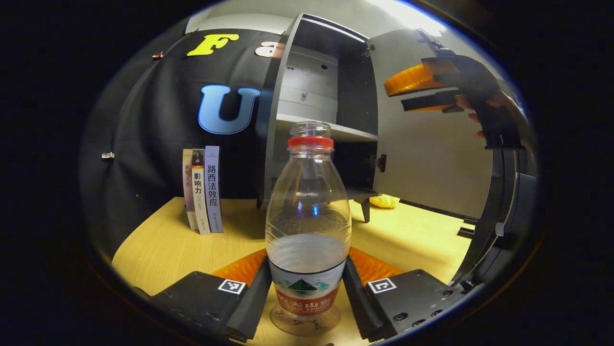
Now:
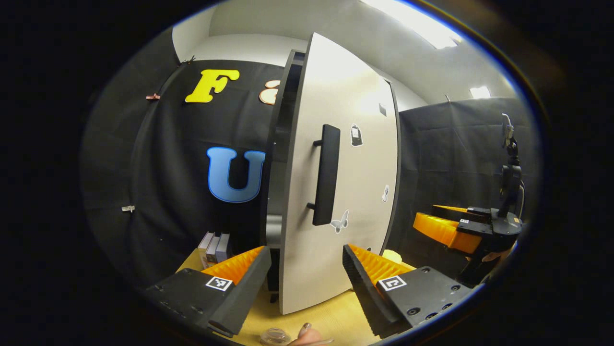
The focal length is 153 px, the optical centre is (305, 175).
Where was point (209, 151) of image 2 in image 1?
[204, 88]
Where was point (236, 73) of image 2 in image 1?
[236, 36]
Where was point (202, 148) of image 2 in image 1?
[197, 87]
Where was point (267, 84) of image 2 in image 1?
[263, 44]
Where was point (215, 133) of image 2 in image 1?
[212, 75]
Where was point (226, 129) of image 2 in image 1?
[222, 72]
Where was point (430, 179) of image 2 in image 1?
hidden
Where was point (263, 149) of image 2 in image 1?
[257, 86]
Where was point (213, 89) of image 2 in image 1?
[214, 46]
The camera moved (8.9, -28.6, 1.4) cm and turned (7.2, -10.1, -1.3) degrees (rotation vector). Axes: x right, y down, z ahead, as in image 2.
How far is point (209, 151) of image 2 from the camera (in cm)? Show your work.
Same point in image 1: (204, 88)
Lens distortion: too large to triangulate
Depth ≈ 65.0 cm
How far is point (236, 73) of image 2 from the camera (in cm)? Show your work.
Same point in image 1: (236, 36)
Lens distortion: too large to triangulate
Depth ≈ 69.3 cm
